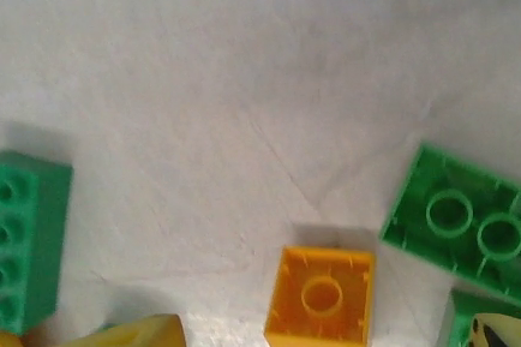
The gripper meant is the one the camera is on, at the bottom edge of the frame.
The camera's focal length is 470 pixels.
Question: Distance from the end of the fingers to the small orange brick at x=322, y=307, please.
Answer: 5.9 centimetres

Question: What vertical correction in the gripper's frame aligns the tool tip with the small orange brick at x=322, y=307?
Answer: 3.6 centimetres down

